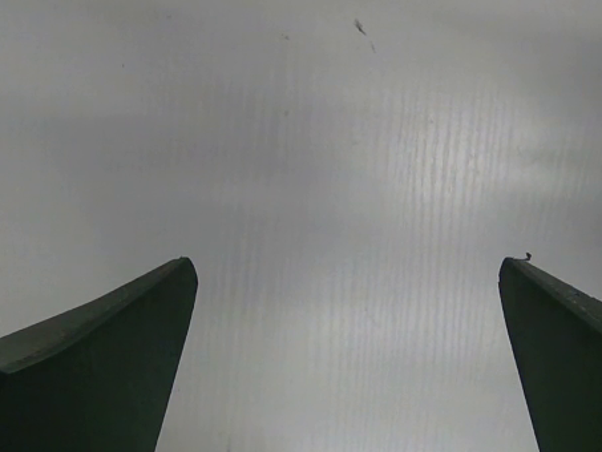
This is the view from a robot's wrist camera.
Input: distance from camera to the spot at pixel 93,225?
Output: 246 millimeters, roughly.
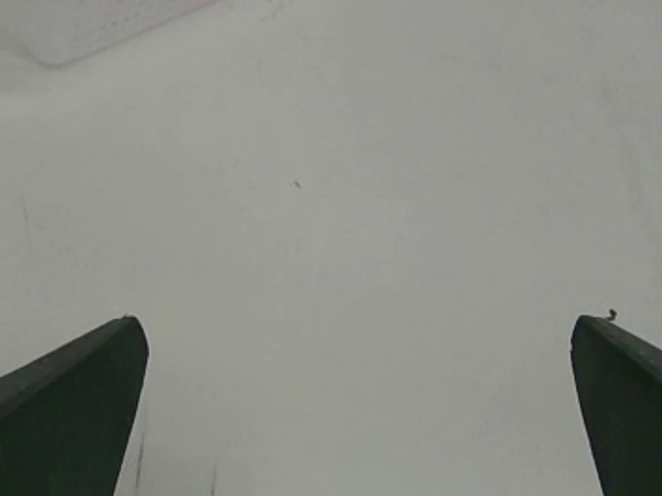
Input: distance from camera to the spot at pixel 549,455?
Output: 471 millimeters, roughly.
